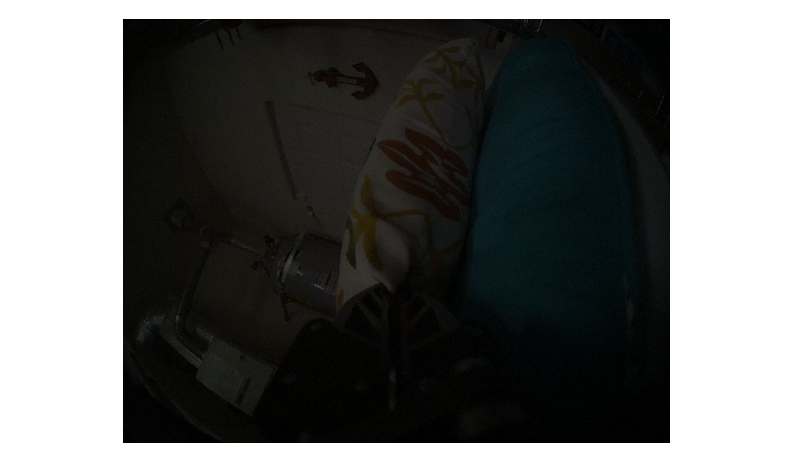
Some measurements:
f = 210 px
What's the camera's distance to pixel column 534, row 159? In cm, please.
About 10.0 cm.
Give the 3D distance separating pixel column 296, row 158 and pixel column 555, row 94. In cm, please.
About 156.2 cm.
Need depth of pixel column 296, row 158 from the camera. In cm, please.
About 139.1 cm.
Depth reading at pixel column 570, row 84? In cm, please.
About 10.1 cm.
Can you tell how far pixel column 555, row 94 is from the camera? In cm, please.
About 10.5 cm.
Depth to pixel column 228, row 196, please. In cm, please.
About 200.1 cm.
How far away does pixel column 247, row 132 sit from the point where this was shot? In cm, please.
About 127.3 cm.
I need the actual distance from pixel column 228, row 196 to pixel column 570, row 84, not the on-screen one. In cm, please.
About 269.7 cm.
